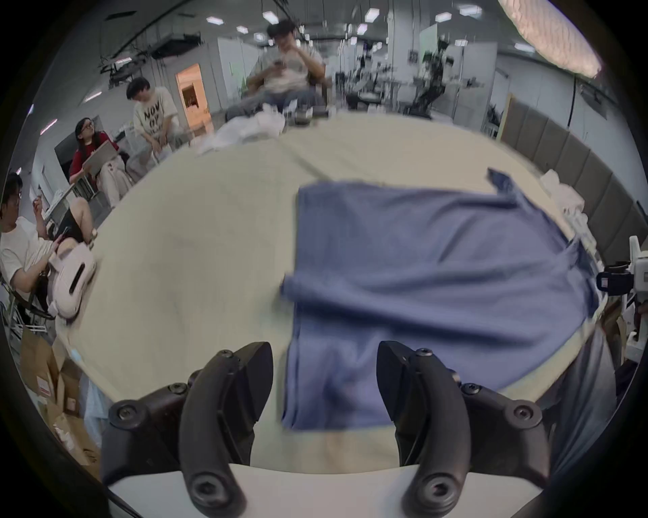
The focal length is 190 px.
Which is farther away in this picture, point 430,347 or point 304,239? point 304,239
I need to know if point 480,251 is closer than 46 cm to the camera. yes
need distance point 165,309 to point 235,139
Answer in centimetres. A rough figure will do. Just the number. 59
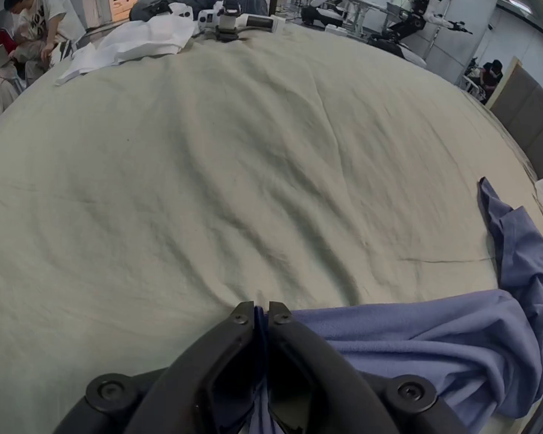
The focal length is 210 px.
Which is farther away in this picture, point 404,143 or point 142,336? point 404,143
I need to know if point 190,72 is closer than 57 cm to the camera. yes
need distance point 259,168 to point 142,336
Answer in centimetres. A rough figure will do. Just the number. 15
